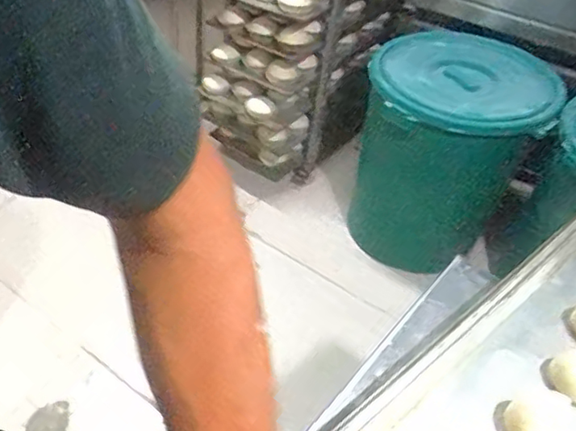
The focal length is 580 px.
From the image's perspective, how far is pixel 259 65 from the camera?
1.588 meters

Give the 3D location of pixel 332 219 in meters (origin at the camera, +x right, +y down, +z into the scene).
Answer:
(0.128, 0.013, 1.776)

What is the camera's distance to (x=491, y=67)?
145.9cm

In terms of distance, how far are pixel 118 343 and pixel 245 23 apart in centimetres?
89.9

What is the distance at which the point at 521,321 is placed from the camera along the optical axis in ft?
1.627

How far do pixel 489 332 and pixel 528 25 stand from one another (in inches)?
56.32

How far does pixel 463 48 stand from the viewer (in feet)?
4.901

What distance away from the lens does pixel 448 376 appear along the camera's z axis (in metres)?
0.449

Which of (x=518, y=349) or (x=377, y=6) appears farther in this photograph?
(x=377, y=6)

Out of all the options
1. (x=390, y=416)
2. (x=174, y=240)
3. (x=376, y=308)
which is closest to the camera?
(x=174, y=240)

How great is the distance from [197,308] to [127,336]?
44.04 inches

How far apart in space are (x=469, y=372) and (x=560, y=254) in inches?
6.59

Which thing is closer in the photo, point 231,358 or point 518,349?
point 231,358

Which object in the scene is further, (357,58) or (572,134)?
(357,58)

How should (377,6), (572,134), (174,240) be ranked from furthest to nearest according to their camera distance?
1. (377,6)
2. (572,134)
3. (174,240)

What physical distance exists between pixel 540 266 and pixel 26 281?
4.048 feet

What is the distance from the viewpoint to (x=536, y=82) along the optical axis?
1.391 metres

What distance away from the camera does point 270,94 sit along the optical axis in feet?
5.319

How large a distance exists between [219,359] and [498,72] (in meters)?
1.325

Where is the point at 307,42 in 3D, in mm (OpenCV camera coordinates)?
(47, -462, 1553)

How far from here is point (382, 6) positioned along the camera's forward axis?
1.729 meters

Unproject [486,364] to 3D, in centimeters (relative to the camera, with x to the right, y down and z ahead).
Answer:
(14.7, 11.3, 46.2)

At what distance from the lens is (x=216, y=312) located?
1.010 feet
